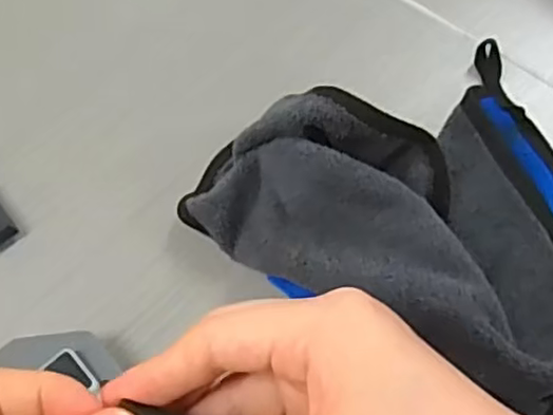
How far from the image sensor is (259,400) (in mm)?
207

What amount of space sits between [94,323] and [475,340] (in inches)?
6.35

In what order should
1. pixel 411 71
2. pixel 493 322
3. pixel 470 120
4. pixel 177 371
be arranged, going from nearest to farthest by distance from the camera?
pixel 177 371 → pixel 493 322 → pixel 470 120 → pixel 411 71

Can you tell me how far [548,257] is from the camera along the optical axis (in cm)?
31.2

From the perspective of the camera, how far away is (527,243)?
1.023 feet

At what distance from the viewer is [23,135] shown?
1.233ft

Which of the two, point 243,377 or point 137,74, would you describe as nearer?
point 243,377

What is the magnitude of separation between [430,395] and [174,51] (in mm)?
292

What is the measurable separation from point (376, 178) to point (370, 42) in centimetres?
13.4

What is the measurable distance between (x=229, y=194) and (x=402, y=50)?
0.146 metres

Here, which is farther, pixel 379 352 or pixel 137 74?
pixel 137 74

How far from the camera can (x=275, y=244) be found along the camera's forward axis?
296mm

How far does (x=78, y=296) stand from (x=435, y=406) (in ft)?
0.654

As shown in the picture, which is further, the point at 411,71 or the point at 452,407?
the point at 411,71

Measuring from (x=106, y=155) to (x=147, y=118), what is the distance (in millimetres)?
31

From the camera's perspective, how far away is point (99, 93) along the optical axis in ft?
1.288

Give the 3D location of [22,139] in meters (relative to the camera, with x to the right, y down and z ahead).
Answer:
(-0.139, -0.037, 0.375)

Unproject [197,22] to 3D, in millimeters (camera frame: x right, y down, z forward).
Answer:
(-48, -113, 418)

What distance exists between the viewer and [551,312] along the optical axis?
0.301 m

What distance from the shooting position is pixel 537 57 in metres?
0.389

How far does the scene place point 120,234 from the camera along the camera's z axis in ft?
1.126

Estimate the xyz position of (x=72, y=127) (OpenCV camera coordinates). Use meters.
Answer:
(-0.114, -0.045, 0.380)

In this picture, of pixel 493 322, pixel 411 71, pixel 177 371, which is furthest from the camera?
pixel 411 71
